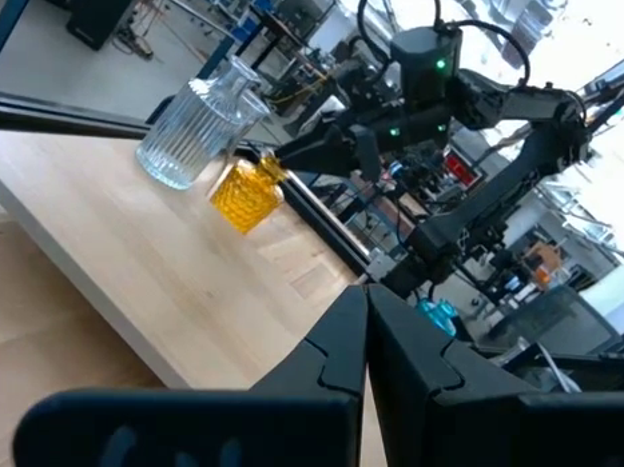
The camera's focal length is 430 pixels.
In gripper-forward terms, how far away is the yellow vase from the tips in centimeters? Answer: 41.1
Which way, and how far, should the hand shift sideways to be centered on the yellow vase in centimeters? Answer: 10.9 left
